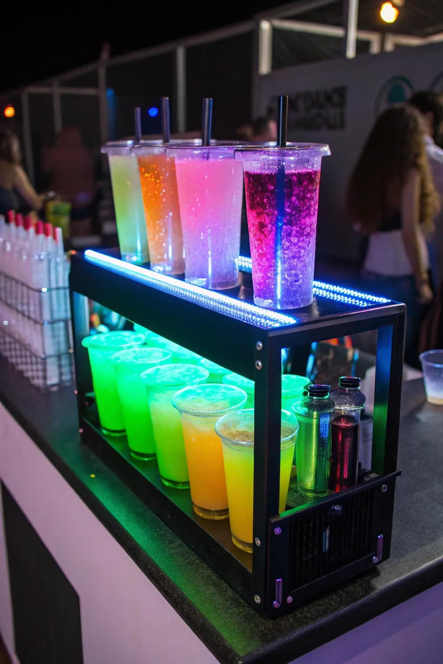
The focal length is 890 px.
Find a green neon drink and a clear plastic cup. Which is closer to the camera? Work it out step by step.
Green neon drink: pixel (207, 443), depth ~ 84.4 cm
Clear plastic cup: pixel (283, 220), depth ~ 75.9 cm
Comparison: 75.9 < 84.4
Answer: clear plastic cup
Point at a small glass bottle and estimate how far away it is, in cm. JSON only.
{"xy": [346, 433], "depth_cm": 80.0}
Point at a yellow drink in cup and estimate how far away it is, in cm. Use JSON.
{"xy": [244, 468], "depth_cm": 79.6}
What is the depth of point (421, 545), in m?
0.884
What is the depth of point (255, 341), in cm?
73.8
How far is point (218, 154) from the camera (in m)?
0.813
